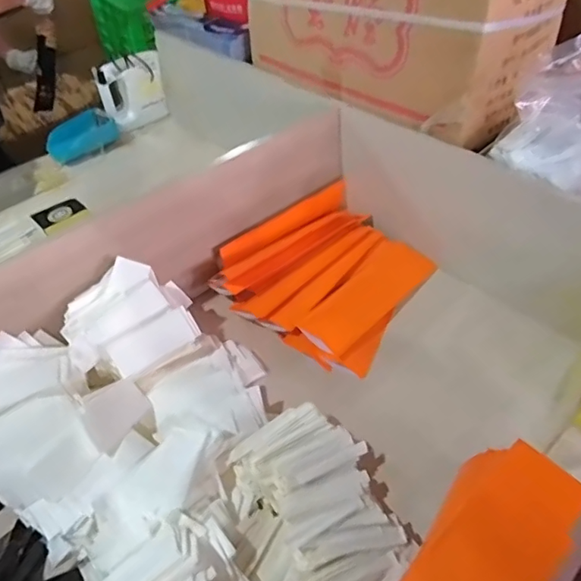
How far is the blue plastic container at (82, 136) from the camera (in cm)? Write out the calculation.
Opposite edges: (47, 153), (114, 120)
Actual span ≈ 16.5 cm
Span in the image = √((114 - 47)² + (153 - 120)²) = 75 px
Focal length ≈ 520 px
Distance = focal length × actual span / span in the image = 520 × 16.5 / 75 = 114.4 cm
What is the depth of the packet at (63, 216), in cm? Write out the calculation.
Opposite edges: (38, 226), (85, 206)
Actual span ≈ 8.9 cm
Span in the image = √((85 - 38)² + (226 - 206)²) = 51 px
Distance = focal length × actual span / span in the image = 520 × 8.9 / 51 = 90.7 cm
